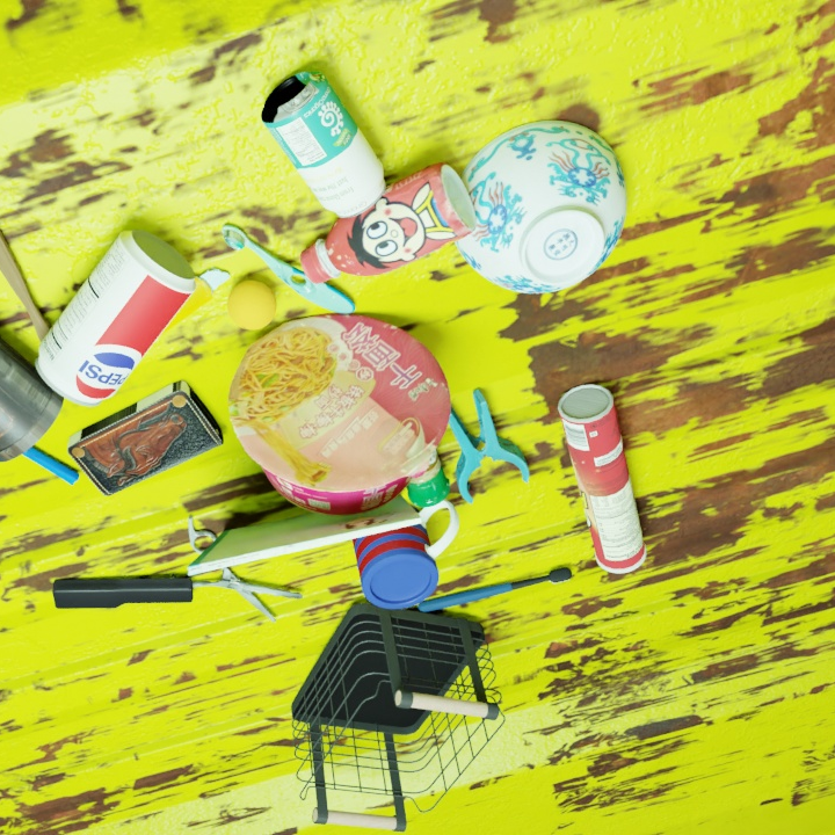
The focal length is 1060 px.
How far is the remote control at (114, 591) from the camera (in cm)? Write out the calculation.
Edges: (52, 594), (193, 590)
Actual size across the line of sight ≈ 14.0 cm
Size in pixels = √((193 - 52)² + (594 - 590)²) = 141 px
Depth = focal length · actual size / size in pixels = 1060 · 14.0 / 141 = 105.2 cm
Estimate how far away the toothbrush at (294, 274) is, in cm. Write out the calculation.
Edges: (221, 232), (352, 313)
Actual size across the line of sight ≈ 12.5 cm
Size in pixels = √((352 - 221)² + (313 - 232)²) = 154 px
Depth = focal length · actual size / size in pixels = 1060 · 12.5 / 154 = 86.0 cm
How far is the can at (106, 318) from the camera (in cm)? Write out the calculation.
Edges: (171, 246), (58, 394)
Actual size across the line of sight ≈ 14.6 cm
Size in pixels = √((171 - 58)² + (394 - 246)²) = 186 px
Depth = focal length · actual size / size in pixels = 1060 · 14.6 / 186 = 83.2 cm
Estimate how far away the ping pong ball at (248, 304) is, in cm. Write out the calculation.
Edges: (253, 278), (253, 331)
Actual size across the line of sight ≈ 4.3 cm
Size in pixels = 331 - 278 = 53 px
Depth = focal length · actual size / size in pixels = 1060 · 4.3 / 53 = 86.0 cm
